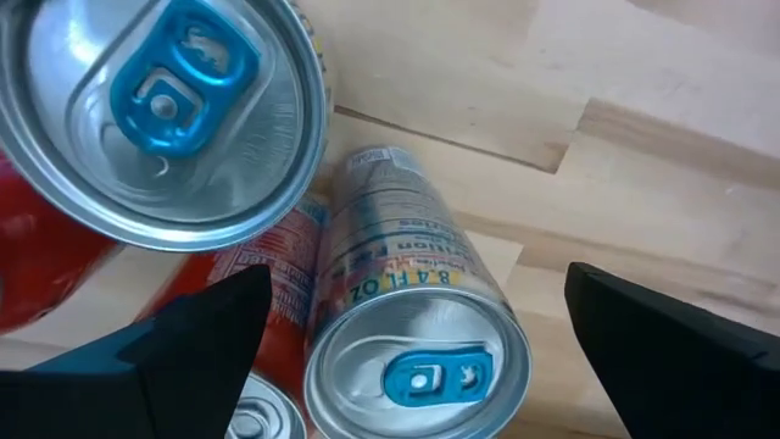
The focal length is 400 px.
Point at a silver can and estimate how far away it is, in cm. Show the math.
Pixel: (418, 370)
Endpoints: (317, 292), (501, 292)
Size in the image = 501 − 317 = 184 px
True size ≈ 4.4 cm
Depth = focal length × true size ÷ size in the image = 400 × 4.4 ÷ 184 = 9.6 cm
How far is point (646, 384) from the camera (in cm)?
7.8
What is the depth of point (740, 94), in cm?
21.1
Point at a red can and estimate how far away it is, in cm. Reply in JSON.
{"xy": [53, 250], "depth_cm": 9.5}
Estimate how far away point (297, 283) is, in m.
0.13
